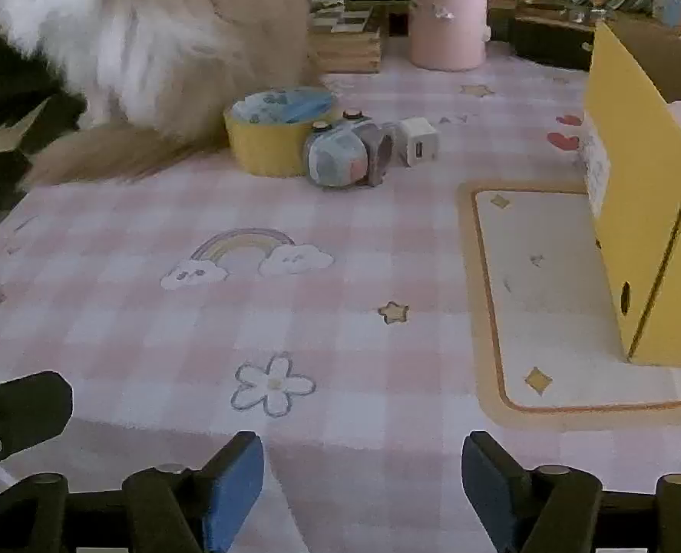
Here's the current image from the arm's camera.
i need the depth for the white cube charger at [417, 141]
Roughly is fine.
Answer: 408 millimeters
How far into the scene is the spot at [582, 186], counting from the camera? Roughly is fine.
Answer: 389 millimeters
If I'm looking through this camera, how far away is the spot at [576, 24]? Roughly is fine.
Answer: 559 millimeters
How distant is the yellow tape roll at [277, 130] from the white cube charger at [417, 141]? Roughly is fine.
Answer: 101 millimeters
Is the spot at [51, 453] nearer to the camera than the spot at [266, 21], or the other way round?
Answer: the spot at [51, 453]
Where along the depth axis is the yellow tape roll at [277, 130], counting from the camera? Roughly is fine.
Answer: 398 millimeters
Given the spot at [120, 254] and the spot at [291, 533], return the one farther from the camera.
Answer: the spot at [120, 254]
